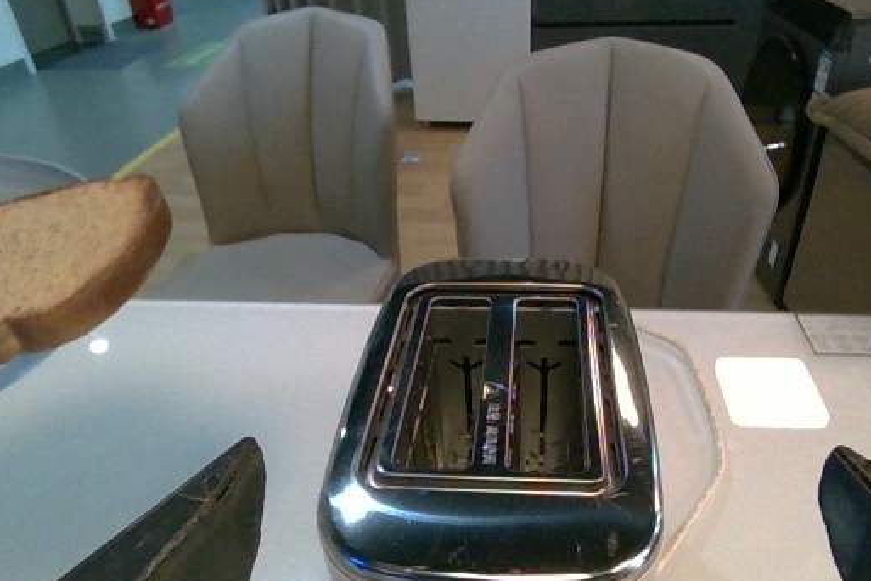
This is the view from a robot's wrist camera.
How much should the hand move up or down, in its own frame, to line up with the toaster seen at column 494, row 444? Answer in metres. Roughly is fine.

Shift 0.14 metres down.

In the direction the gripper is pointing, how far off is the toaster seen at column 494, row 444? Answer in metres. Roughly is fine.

The toaster seen at column 494, row 444 is 0.17 metres ahead.

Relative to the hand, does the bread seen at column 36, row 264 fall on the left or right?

It's left for the bread seen at column 36, row 264.

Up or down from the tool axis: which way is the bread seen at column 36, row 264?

Move the gripper down.

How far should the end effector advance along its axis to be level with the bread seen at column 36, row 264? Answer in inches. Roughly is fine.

Around 6 inches to go.

